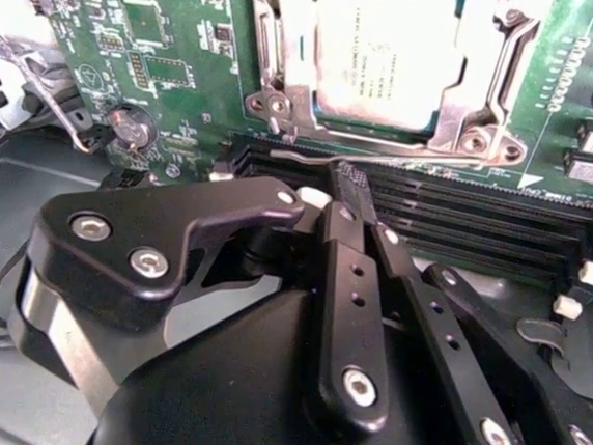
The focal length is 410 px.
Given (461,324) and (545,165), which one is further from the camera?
(545,165)

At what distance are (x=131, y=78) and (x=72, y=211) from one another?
0.400 ft

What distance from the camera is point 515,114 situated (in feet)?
0.41

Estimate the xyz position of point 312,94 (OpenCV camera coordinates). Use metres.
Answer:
(0.006, -0.044, 0.141)

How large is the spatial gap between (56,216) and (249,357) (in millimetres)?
42

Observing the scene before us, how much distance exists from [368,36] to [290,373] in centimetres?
9.7

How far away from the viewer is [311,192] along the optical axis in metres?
0.13

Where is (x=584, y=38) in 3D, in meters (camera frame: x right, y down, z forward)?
(0.077, -0.049, 0.105)

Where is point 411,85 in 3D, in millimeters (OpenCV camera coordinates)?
(35, -42, 125)

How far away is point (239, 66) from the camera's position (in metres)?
0.15

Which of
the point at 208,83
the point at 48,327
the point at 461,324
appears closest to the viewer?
the point at 48,327

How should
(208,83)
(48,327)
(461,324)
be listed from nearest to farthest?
(48,327)
(461,324)
(208,83)

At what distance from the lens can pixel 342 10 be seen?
0.12 m

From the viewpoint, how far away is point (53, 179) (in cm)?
23.8

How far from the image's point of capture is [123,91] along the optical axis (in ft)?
0.60

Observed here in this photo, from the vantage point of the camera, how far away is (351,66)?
5.01 inches

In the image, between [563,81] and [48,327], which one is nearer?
[48,327]

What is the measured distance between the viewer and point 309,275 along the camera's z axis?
0.10 metres

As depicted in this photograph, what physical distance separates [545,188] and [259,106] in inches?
4.29

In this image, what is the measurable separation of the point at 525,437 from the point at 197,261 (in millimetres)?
80

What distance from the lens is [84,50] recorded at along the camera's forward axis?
0.580 feet

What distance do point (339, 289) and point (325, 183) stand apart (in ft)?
0.23
